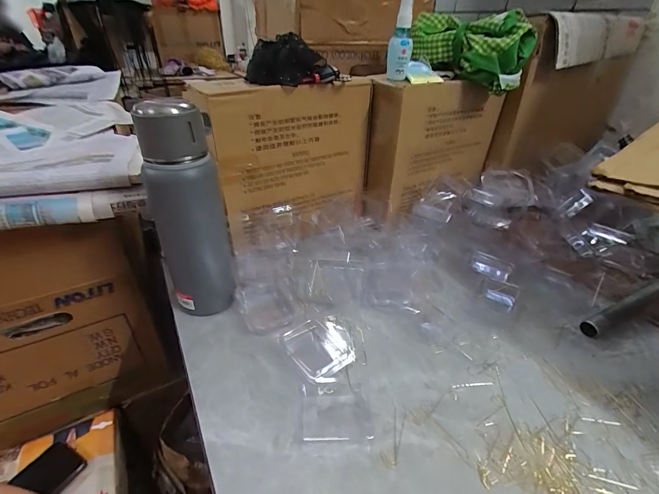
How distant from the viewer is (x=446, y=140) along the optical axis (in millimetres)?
640

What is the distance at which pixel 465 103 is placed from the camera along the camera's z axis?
63.4 centimetres

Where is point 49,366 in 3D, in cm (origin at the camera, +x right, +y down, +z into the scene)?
(-49.8, 21.3, 58.9)

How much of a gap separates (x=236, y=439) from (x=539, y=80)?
77.5 centimetres

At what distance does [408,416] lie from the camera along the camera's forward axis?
35.7 centimetres

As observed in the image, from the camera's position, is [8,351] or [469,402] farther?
[8,351]

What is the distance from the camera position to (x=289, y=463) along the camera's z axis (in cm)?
31.6

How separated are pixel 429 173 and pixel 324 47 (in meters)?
0.35

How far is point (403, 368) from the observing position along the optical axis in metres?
0.41

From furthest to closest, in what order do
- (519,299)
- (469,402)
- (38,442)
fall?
(38,442)
(519,299)
(469,402)

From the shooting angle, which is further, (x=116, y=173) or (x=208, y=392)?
(x=116, y=173)

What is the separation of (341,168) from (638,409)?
0.52 meters

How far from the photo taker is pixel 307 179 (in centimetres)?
59.1

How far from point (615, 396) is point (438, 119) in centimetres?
47.9

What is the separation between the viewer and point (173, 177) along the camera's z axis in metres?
0.36

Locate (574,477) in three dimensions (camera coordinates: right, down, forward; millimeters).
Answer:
(231, 217, 313)

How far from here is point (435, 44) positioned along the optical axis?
0.61 metres

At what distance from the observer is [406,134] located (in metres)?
0.57

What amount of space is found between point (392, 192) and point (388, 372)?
34.5 cm

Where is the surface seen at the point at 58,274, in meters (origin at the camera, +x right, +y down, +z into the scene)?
(-0.420, 0.043, 0.514)

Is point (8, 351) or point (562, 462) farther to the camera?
point (8, 351)

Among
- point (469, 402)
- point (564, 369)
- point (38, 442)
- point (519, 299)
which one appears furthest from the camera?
point (38, 442)

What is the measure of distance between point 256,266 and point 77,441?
448mm
